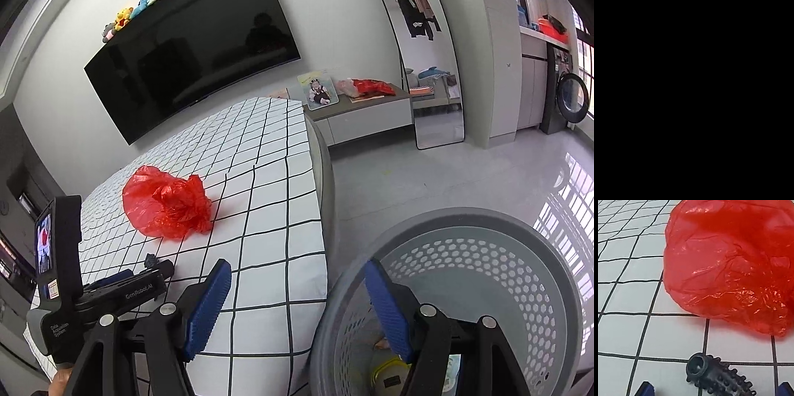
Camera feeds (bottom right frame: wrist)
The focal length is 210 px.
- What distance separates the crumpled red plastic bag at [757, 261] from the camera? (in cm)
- approx. 12.1 centimeters
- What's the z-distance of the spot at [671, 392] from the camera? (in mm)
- approx. 119 millimeters
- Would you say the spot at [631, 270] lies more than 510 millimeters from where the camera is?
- no
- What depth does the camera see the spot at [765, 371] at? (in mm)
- approx. 122 millimeters
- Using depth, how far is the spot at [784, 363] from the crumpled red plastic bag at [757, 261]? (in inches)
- approx. 2.6 inches
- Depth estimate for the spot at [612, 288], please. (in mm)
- approx. 194 millimeters
